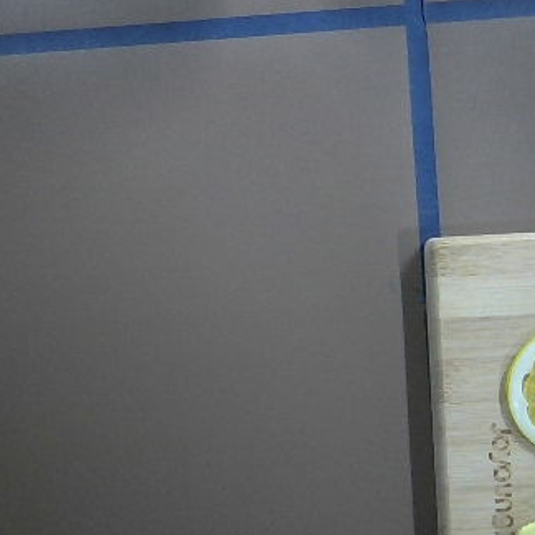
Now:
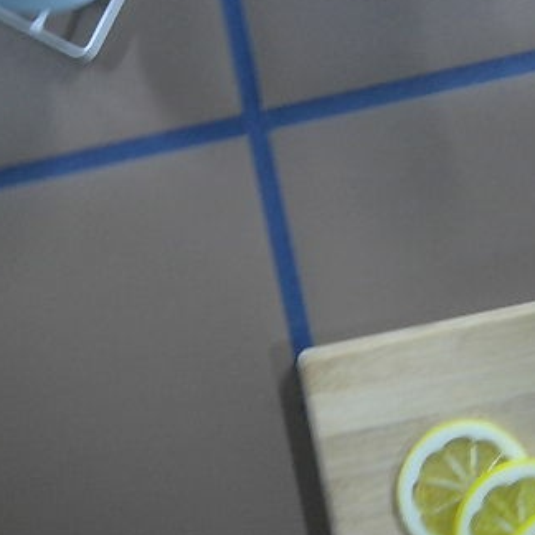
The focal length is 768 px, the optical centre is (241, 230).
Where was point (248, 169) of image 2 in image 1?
[402, 57]
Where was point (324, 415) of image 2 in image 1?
[446, 298]
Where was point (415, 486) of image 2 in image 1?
[526, 377]
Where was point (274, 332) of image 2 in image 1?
[405, 218]
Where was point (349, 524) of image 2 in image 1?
[455, 405]
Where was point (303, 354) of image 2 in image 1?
[431, 240]
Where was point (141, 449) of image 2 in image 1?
[260, 309]
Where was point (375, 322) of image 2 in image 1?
[504, 222]
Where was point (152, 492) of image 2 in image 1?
[265, 351]
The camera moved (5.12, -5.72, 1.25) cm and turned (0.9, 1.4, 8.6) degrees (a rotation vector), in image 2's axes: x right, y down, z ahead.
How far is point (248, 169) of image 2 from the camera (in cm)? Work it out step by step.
In image 1: (402, 57)
Lens distortion: small
Corrected for the turn = (402, 57) rotated by (-0.9, -1.4, -8.6) degrees = (356, 50)
Parallax in y = 50 − 169 = -119 px
Pixels from centre = 50 − 230 = -180 px
Depth = (focal length × move down − pixels from centre × move ahead) ÷ parallax = (768 × (-5.72) − (-180) × 1.25) ÷ (-119) = (-4392.96 − (-225)) ÷ (-119) = -4167.96 ÷ (-119) = 35.0 cm
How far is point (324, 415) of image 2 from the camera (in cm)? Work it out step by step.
In image 1: (446, 298)
Lens distortion: small
Corrected for the turn = (446, 298) rotated by (-0.9, -1.4, -8.6) degrees = (435, 280)
Parallax in y = 280 − 415 = -135 px
Pixels from centre = 280 − 230 = 50 px
Depth = (focal length × move down − pixels from centre × move ahead) ÷ parallax = (768 × (-5.72) − 50 × 1.25) ÷ (-135) = (-4392.96 − 62.5) ÷ (-135) = -4455.46 ÷ (-135) = 33.0 cm
